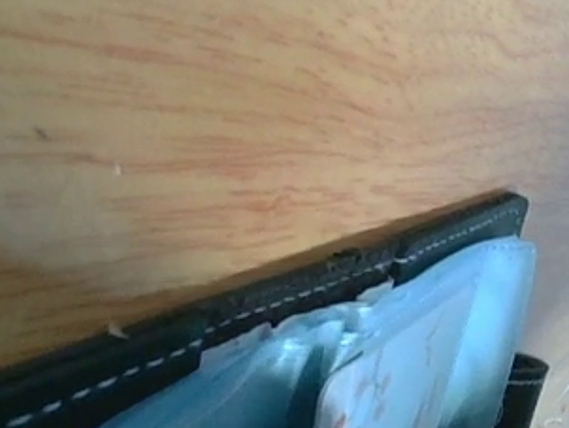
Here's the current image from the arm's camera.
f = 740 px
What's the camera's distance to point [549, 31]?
5.5 inches or so.
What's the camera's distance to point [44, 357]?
2.5 inches or so.
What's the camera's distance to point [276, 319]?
3.5 inches or so.
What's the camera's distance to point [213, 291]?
3.2 inches or so.
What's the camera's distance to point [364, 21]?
3.4 inches or so.
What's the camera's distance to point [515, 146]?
5.8 inches or so.
